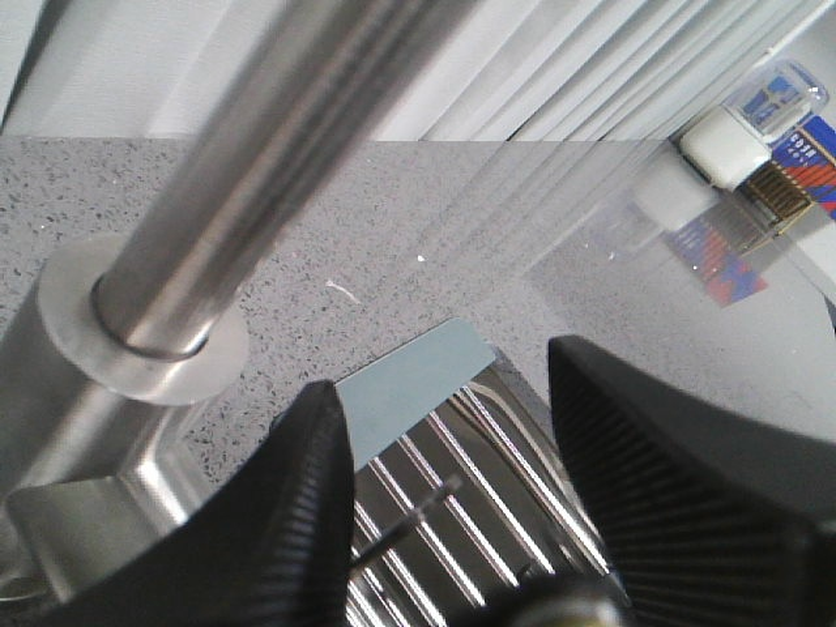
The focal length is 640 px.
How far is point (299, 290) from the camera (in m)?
0.316
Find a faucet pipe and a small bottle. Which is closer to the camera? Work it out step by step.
Faucet pipe: at (261, 171), depth ≈ 10.8 cm
Small bottle: at (751, 118), depth ≈ 146.4 cm
Comparison: 10.8 < 146.4
Answer: faucet pipe
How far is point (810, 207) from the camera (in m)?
1.606
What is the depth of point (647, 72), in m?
0.850
